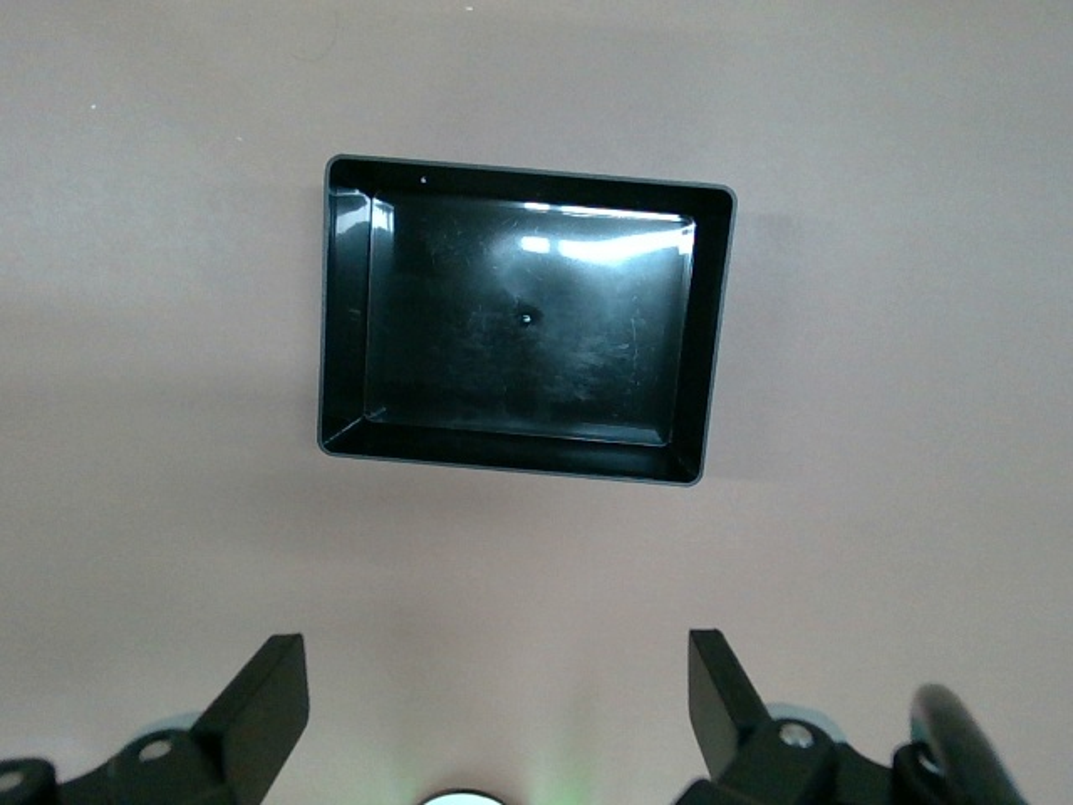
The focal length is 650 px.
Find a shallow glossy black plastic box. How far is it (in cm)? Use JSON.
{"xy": [523, 317], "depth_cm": 61.9}
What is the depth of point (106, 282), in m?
0.628
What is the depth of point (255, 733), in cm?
12.2
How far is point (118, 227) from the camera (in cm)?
61.8
